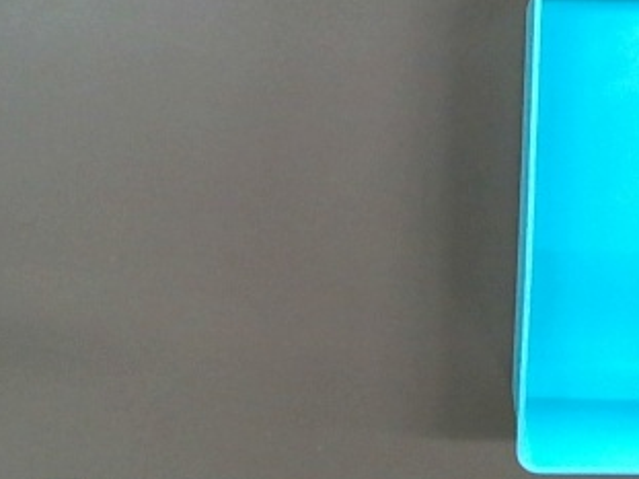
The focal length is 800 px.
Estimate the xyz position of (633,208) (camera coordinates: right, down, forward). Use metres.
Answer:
(0.229, -0.022, 0.563)

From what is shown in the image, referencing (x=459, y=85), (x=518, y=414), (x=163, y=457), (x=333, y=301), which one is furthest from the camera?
(x=163, y=457)

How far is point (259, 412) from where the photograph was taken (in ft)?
2.065

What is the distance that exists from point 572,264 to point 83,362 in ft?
1.259

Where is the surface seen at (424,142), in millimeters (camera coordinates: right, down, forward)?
(77, -70, 574)

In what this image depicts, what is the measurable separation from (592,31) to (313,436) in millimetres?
369

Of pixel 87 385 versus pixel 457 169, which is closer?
pixel 457 169

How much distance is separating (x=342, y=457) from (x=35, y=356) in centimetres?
25.3

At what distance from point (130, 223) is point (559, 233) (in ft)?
1.053

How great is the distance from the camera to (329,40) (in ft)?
1.864

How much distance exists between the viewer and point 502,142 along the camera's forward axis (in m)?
0.567

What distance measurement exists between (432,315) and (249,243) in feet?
0.485

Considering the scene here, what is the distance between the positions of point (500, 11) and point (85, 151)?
0.321m

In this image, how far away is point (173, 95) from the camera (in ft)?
1.933

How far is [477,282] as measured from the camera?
589 mm

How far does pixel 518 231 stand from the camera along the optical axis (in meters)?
0.573

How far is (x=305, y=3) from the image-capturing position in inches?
22.25

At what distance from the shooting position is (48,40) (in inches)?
23.31

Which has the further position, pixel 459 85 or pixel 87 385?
pixel 87 385

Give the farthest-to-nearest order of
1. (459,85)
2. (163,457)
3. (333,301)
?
(163,457), (333,301), (459,85)

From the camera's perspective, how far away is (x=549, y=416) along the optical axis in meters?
0.572

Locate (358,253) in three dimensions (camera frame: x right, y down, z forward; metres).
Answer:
(0.030, 0.010, 0.596)
